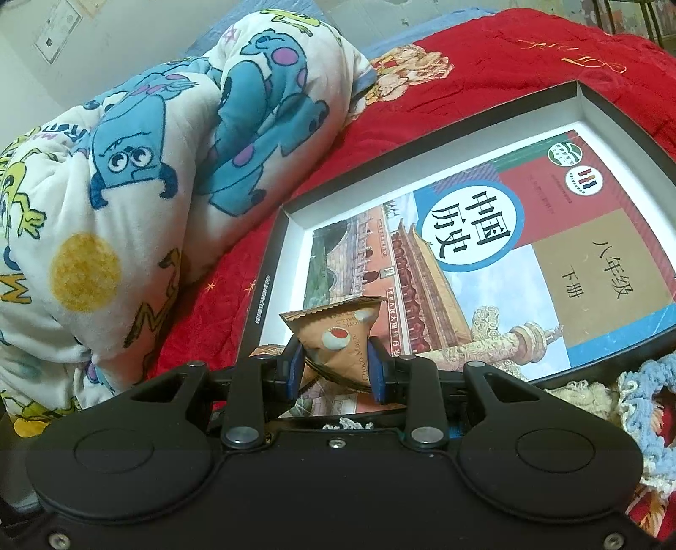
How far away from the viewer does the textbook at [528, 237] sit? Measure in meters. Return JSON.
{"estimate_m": 0.173}
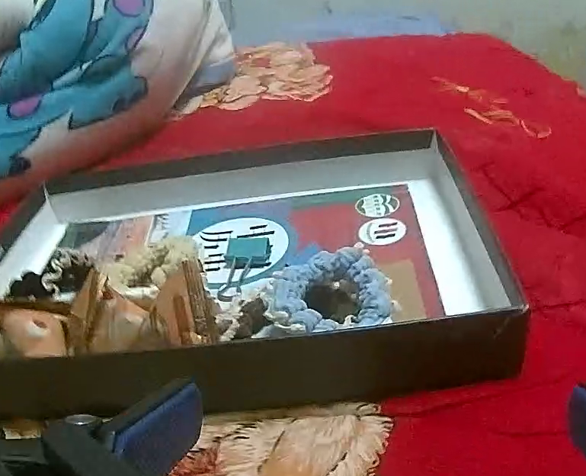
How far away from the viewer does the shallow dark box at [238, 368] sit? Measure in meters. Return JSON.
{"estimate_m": 0.238}
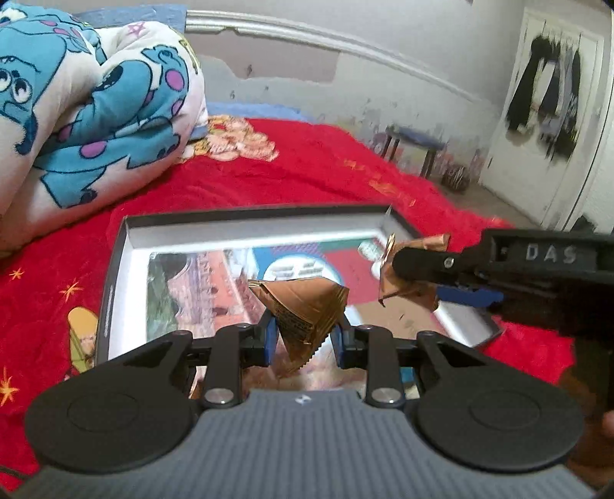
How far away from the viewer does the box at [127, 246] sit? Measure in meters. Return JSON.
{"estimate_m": 0.242}
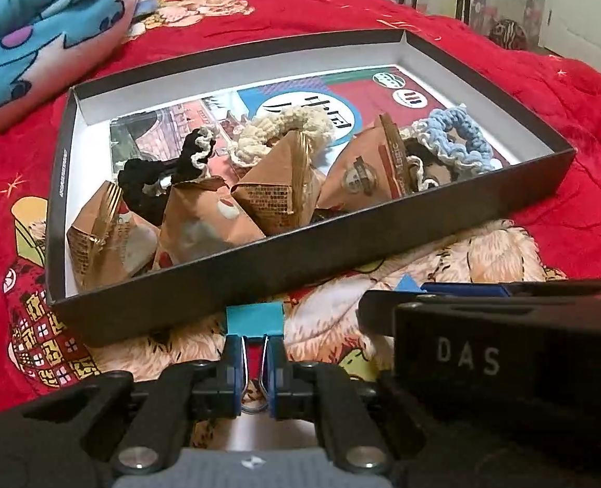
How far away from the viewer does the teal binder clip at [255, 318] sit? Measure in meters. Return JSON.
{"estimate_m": 0.166}
